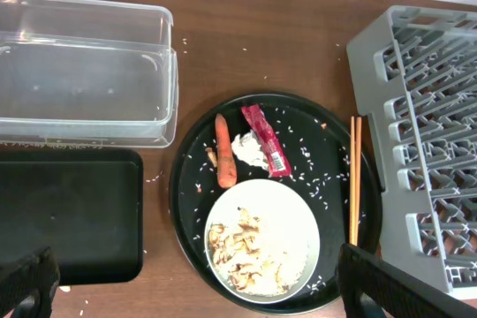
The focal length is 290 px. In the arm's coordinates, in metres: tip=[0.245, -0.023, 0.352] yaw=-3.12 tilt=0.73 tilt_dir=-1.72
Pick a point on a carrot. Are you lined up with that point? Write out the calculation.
Carrot: at (227, 166)
Spot straight below the gripper: (163, 241)
Offset right in the image ≈ 0.095 m
Offset up in the image ≈ 0.116 m
Image right, in the arm's axes = (cos(yaw), sin(yaw)) = (cos(-3.12), sin(-3.12)) = (-1.000, -0.022)
Image up, in the arm's axes = (-sin(yaw), cos(yaw)) = (0.022, -1.000)
Move = offset right * image right + offset up * image up = 0.095 * (-1.000, -0.022) + 0.116 * (0.022, -1.000) = (-0.092, -0.118) m
Goal = tip + move = (0.245, -0.023) + (-0.092, -0.118) = (0.153, -0.141) m
Length of the move = sqrt((-0.092)^2 + (-0.118)^2) = 0.150 m
Lined up (within 0.02 m)? 0.150 >= 0.02, so no
